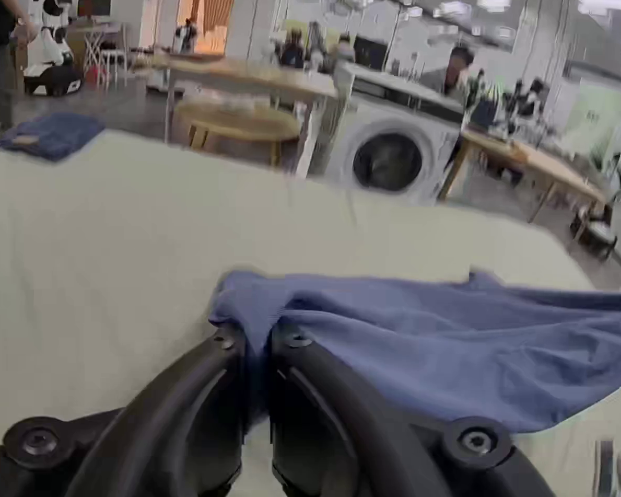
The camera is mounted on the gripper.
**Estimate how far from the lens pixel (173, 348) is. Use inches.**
Roughly 13 inches.

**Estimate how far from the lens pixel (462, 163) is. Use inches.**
Roughly 56 inches.

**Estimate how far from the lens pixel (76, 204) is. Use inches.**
Roughly 18 inches.

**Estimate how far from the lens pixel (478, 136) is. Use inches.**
Roughly 54 inches.

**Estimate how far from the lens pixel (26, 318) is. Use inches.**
Roughly 10 inches.

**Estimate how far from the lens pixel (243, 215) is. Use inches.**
Roughly 24 inches.

